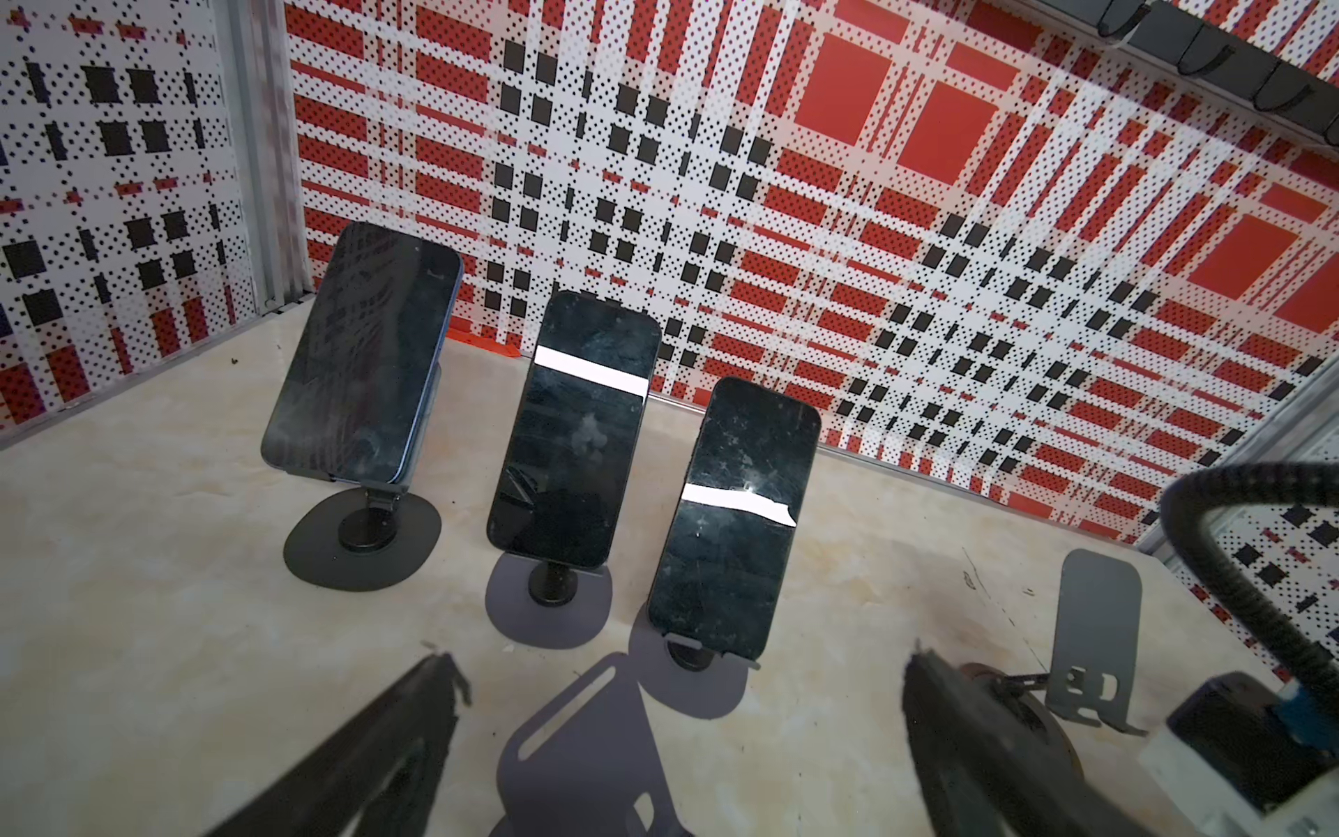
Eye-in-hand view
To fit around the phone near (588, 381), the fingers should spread 7 cm.
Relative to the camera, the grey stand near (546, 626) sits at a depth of 30 cm.
